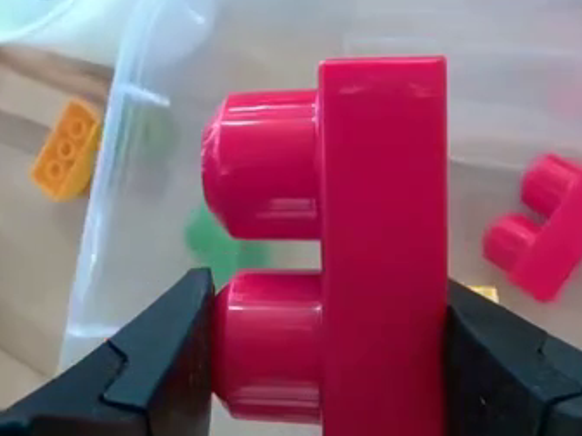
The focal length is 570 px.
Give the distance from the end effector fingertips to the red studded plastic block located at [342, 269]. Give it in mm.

Roughly 25 millimetres.

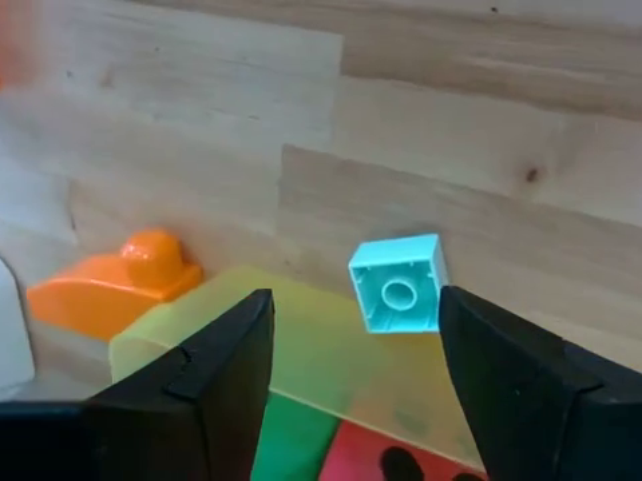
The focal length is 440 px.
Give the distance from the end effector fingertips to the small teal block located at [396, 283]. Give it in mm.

Roughly 58 millimetres.

